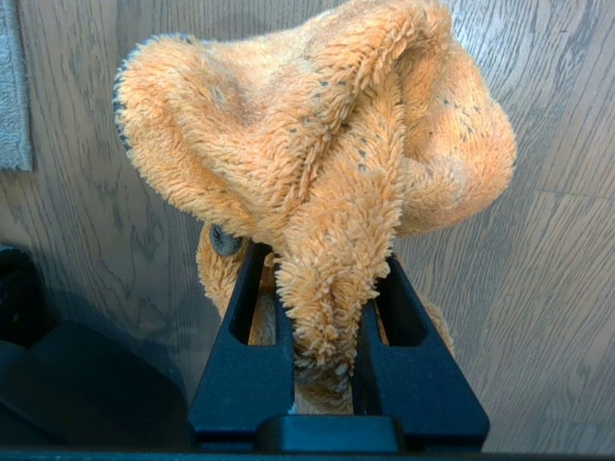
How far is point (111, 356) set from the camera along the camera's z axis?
445 mm

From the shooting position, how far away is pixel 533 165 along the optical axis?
0.403m

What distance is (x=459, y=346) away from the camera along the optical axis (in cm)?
50.5

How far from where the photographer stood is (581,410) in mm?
563

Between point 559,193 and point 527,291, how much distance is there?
4.60 inches

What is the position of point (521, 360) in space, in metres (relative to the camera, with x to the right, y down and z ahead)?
(0.262, 0.160, 0.521)

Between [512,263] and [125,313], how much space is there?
448 mm

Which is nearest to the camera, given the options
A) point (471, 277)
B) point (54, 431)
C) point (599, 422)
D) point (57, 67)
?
point (54, 431)

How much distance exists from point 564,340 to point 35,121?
0.638m

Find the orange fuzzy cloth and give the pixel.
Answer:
(317,141)

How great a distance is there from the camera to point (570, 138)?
395 millimetres

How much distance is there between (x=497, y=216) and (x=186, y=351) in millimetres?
392

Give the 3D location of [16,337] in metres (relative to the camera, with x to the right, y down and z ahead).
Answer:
(-0.315, 0.115, 0.422)

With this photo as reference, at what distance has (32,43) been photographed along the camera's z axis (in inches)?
14.37

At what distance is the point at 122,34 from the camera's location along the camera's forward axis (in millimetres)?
362

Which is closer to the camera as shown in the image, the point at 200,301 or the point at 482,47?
the point at 482,47

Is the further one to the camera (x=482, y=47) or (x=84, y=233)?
(x=84, y=233)

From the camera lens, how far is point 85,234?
448mm

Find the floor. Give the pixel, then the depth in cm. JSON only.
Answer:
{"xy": [574, 288], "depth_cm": 47.3}
